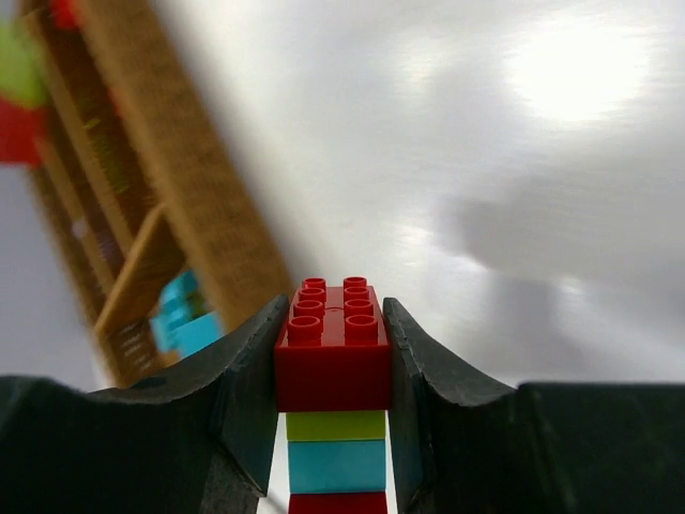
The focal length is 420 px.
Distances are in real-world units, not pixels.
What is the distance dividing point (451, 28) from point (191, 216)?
176 mm

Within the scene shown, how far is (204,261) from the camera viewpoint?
24.8 cm

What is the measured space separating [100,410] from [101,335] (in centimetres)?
47.1

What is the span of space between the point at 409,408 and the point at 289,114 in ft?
0.74

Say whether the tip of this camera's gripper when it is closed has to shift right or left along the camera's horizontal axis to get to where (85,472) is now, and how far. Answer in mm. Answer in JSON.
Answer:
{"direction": "left", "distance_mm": 22}

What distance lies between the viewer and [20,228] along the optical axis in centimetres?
57.4

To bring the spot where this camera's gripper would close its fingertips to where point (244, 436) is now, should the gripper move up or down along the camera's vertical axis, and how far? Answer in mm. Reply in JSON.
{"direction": "down", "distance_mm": 19}

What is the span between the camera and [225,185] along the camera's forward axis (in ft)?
0.94

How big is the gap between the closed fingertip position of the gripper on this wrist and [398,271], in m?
0.09

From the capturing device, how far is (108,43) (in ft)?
0.91

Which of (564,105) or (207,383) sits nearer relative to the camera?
(207,383)

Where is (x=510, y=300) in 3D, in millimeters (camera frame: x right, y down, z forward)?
(72, 21, 189)

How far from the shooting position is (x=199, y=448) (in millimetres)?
63

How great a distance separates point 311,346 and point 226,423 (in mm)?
42

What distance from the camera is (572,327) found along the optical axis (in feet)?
0.57

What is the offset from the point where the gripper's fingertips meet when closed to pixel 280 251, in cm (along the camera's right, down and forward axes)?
(-4.4, -2.1, 14.7)

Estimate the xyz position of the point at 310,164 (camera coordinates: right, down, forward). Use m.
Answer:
(-0.024, -0.056, 0.259)

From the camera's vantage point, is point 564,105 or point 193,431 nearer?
point 193,431

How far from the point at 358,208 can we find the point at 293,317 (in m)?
0.11

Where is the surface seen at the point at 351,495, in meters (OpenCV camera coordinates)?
(0.000, 0.075, 0.130)

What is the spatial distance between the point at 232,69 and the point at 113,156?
0.14m

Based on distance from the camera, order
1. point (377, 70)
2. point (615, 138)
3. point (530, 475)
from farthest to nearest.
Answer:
point (377, 70) → point (615, 138) → point (530, 475)

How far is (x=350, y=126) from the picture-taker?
0.23 m

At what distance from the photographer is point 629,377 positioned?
0.16 metres

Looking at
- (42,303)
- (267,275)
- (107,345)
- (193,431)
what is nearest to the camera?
(193,431)

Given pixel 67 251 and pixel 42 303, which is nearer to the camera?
pixel 67 251

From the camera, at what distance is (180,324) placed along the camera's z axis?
323 mm
